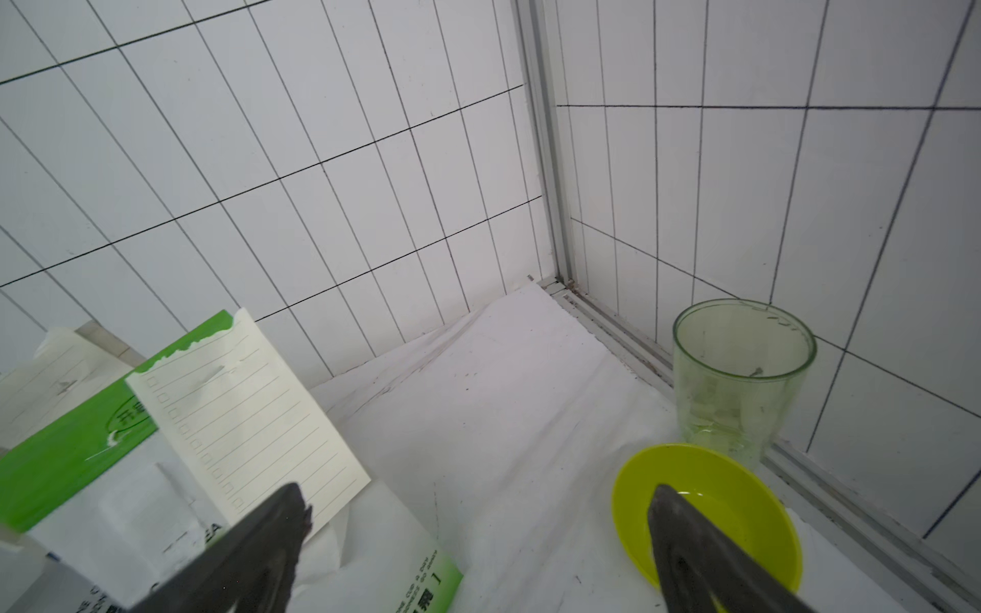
> How much left-right adjustment before the fingers are lined up with the lined receipt seen at (253, 437) in cm? Answer in a sentence.
The TCP must translate sideways to align with the lined receipt seen at (253, 437), by 13.9 centimetres to the left.
> How far is the lined receipt seen at (253, 437) in front of your fingers, counting only the gripper's forward direction in cm? Answer in a sentence.
The along-axis distance from the fingertips to the lined receipt seen at (253, 437) works out to 9.2 centimetres.
